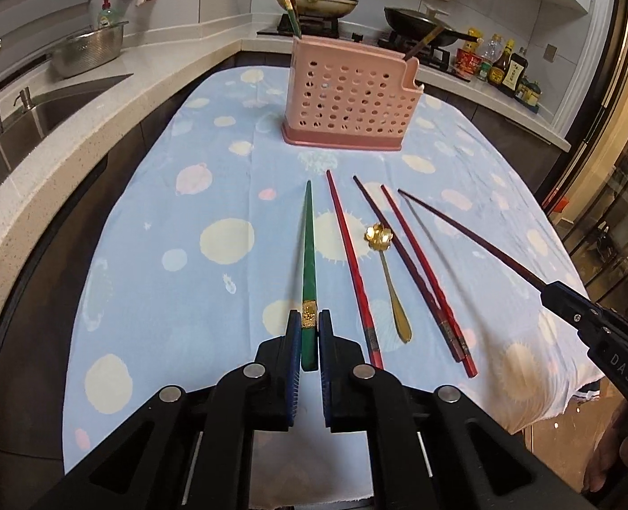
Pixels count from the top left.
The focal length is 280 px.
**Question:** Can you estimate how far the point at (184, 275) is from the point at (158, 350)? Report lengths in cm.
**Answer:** 6.8 cm.

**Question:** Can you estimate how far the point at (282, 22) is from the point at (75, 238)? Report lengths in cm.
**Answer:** 98.0 cm.

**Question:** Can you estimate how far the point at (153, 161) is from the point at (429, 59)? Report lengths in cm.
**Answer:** 102.3 cm.

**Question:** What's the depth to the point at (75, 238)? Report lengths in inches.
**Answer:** 9.4 in.

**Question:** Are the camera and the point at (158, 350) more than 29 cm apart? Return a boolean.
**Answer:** False

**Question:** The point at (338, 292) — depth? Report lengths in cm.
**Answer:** 22.9 cm.

